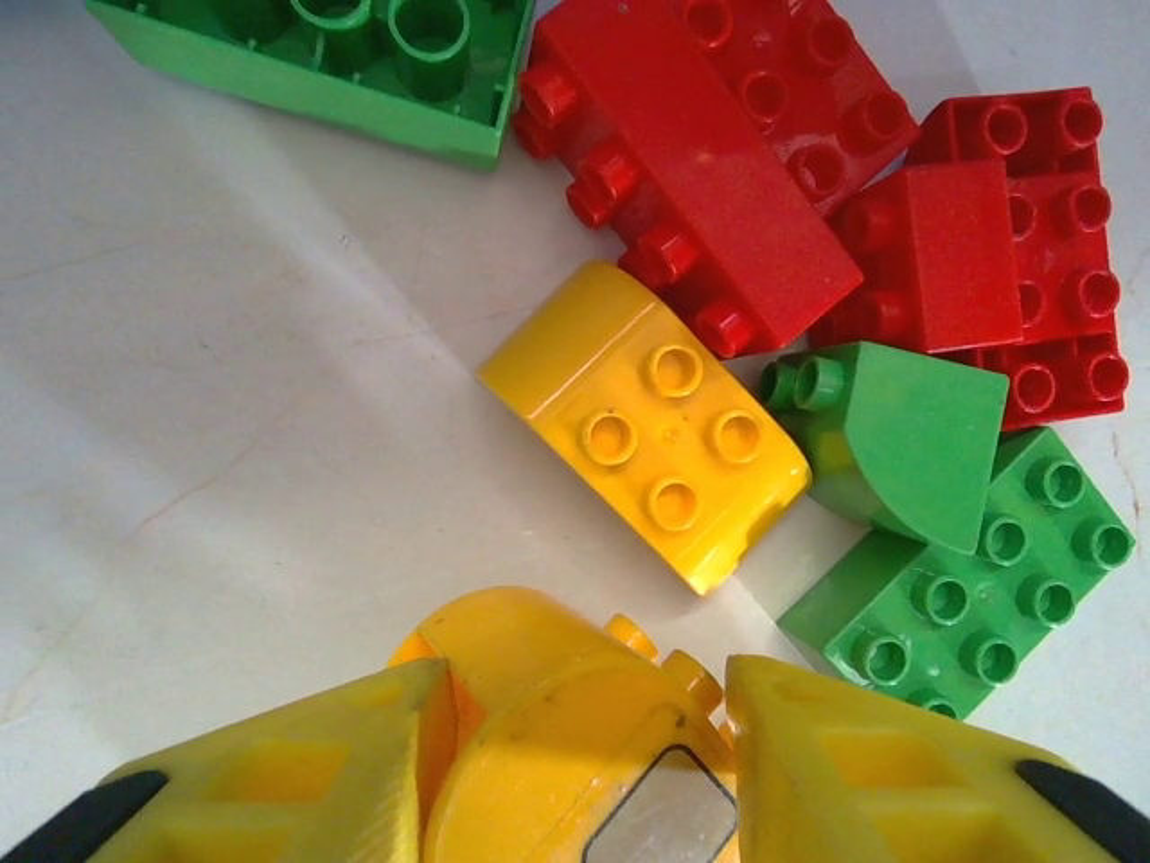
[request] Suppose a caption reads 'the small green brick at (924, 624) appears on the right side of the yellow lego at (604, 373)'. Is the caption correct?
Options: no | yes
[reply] yes
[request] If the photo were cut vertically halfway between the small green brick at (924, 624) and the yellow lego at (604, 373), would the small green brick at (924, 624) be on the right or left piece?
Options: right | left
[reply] right
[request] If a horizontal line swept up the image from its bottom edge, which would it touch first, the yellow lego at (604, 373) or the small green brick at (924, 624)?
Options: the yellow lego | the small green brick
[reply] the small green brick
